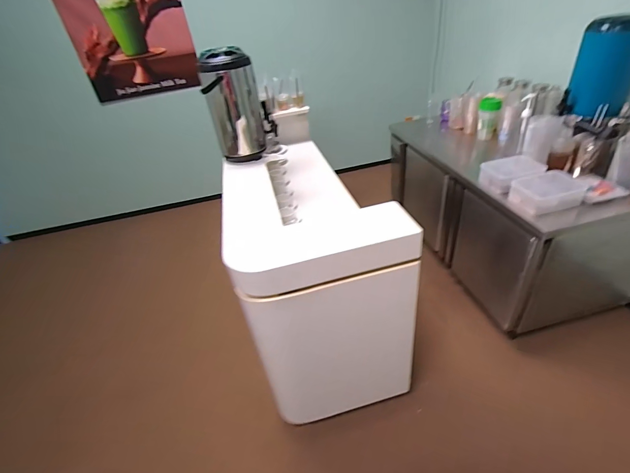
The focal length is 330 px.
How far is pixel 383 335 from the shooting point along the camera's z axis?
1239mm

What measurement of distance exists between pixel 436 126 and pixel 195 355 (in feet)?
7.029

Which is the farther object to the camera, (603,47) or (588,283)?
(588,283)

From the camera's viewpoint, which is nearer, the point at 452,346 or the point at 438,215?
the point at 452,346

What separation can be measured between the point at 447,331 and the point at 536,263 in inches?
23.68

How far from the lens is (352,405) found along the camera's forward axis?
1.438 metres

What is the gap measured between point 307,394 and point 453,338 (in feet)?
2.845

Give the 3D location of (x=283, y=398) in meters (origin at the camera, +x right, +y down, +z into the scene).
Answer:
(-0.127, 0.657, 1.332)

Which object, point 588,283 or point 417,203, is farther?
point 417,203

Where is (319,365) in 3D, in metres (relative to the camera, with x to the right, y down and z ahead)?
(0.019, 0.504, 1.284)

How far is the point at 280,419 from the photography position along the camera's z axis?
1.347 m

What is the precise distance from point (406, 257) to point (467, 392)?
0.939 metres

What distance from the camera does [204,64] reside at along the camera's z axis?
4.344 feet

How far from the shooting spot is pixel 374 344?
4.121ft

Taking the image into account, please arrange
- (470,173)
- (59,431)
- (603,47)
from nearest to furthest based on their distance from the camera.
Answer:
(59,431)
(603,47)
(470,173)

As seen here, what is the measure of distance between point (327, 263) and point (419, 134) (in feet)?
5.835

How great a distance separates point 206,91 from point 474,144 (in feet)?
5.193

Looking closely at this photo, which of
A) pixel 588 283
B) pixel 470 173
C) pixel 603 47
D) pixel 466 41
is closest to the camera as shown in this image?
pixel 603 47

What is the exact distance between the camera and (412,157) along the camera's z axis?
214.6 cm

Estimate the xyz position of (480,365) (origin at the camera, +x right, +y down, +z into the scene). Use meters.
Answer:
(0.813, 0.633, 1.611)

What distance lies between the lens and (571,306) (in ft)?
5.559

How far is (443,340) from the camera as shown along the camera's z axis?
5.632 feet

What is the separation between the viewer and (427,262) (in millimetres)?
2105
